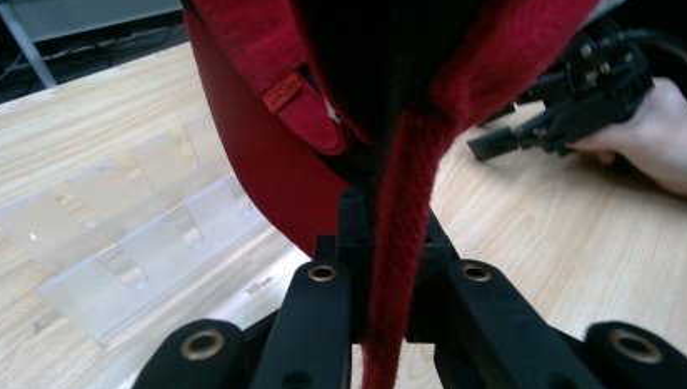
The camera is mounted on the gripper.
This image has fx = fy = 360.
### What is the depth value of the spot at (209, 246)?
In camera coordinates, the spot at (209, 246) has a depth of 0.237 m.

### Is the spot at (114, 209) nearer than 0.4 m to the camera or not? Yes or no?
yes

